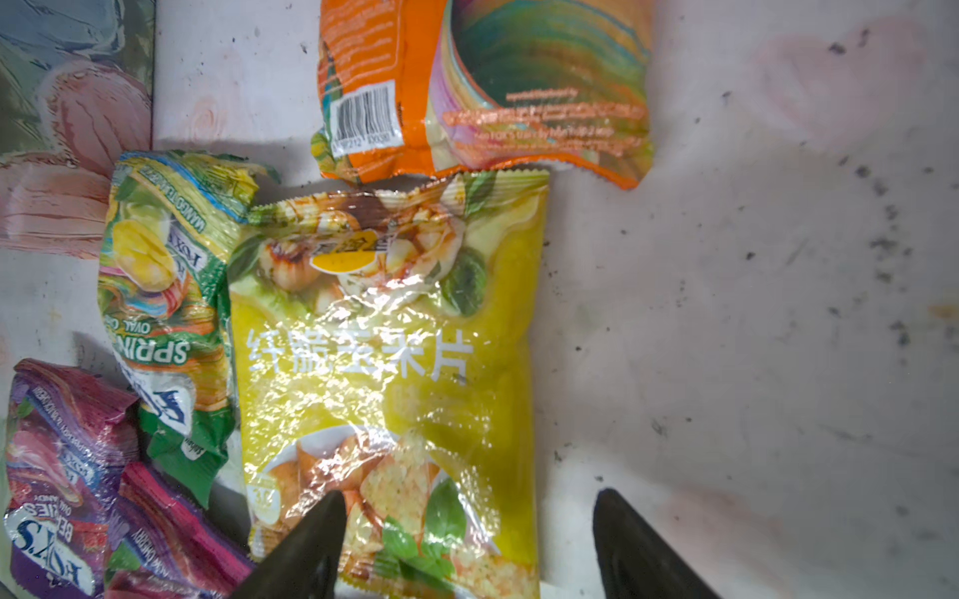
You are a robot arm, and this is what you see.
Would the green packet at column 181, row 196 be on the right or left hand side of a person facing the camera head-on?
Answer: right
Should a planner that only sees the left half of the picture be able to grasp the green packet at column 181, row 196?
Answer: yes
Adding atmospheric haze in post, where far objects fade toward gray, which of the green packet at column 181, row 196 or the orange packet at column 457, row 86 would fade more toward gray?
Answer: the green packet
